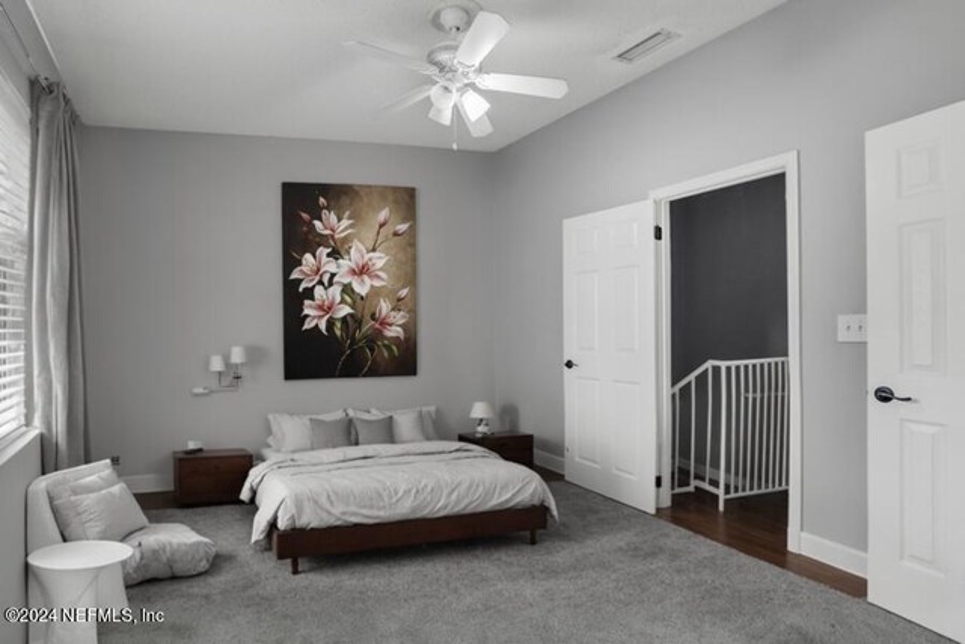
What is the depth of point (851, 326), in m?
3.664
